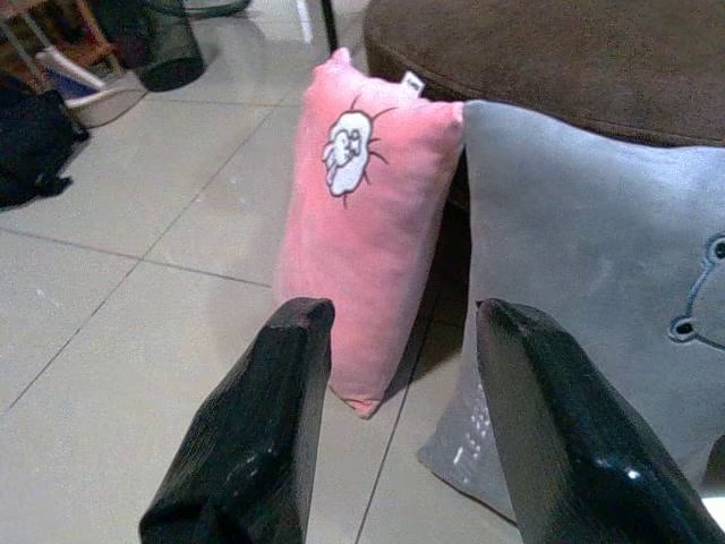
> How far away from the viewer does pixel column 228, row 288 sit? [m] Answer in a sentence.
In camera coordinates, pixel column 228, row 288 has a depth of 0.782 m.
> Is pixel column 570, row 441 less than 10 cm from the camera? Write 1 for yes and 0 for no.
1
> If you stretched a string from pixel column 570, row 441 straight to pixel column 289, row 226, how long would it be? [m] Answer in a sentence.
The segment joining pixel column 570, row 441 and pixel column 289, row 226 has a length of 0.520 m.
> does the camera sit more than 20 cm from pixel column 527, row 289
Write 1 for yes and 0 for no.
1
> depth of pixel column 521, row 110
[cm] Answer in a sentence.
In camera coordinates, pixel column 521, row 110 has a depth of 31.3 cm.
